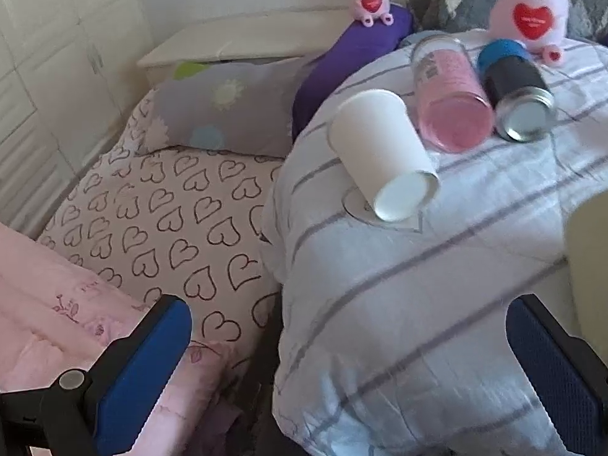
**Question:** If the gripper is at the image centre, which way, right or left, must it move in the image to reach the pink bottle seen at (454, 94)?
**Answer:** right

**Question:** To look directly at the pink plush rabbit seen at (531, 7), should a person sharing the camera's viewpoint turn left or right?
**Answer:** right

**Question:** After a horizontal mirror of the image, is the pink plush rabbit seen at (531, 7) found to the right or left of the white paper cup seen at (386, 153)?
**Answer:** left

